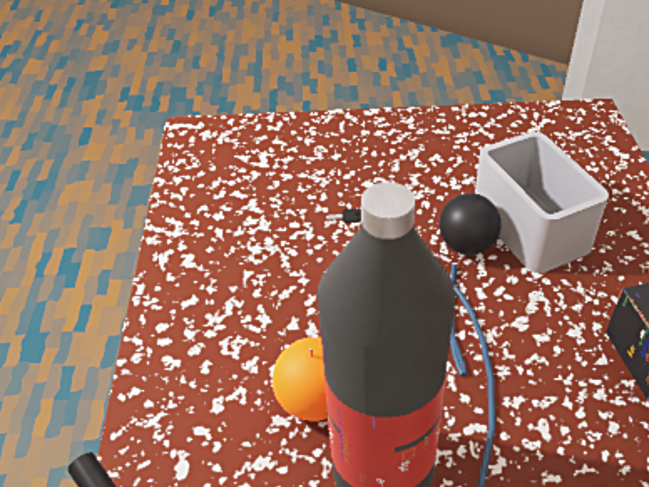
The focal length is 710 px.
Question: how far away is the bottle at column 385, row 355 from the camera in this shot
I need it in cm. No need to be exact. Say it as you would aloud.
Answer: forty-two centimetres

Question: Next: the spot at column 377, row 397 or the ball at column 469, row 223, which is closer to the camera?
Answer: the spot at column 377, row 397

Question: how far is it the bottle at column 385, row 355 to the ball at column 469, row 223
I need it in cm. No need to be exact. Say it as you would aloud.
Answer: thirty-five centimetres

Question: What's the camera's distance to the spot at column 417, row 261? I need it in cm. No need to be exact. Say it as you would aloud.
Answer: forty-one centimetres

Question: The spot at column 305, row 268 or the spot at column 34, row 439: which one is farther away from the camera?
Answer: the spot at column 34, row 439

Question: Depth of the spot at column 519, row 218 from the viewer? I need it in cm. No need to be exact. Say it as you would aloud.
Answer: seventy-five centimetres

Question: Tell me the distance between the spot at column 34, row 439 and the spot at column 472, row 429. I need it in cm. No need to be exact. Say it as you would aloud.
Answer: one hundred thirty-six centimetres

